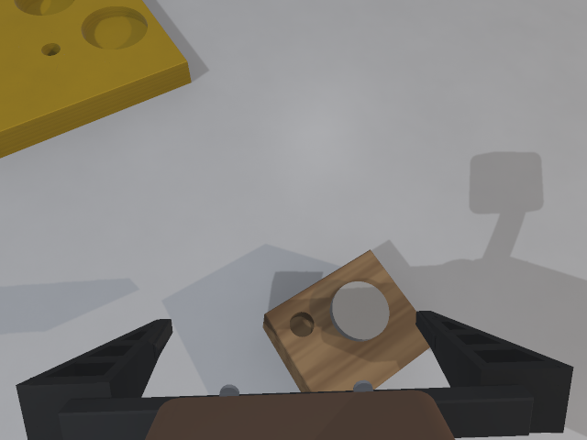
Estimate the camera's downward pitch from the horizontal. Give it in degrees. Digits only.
64
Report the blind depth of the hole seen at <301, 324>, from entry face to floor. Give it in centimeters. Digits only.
1.2
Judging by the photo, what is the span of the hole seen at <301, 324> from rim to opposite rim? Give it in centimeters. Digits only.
1.3
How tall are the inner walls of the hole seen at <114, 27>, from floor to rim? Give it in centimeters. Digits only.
0.9
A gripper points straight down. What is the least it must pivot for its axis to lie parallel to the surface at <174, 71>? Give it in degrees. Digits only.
1
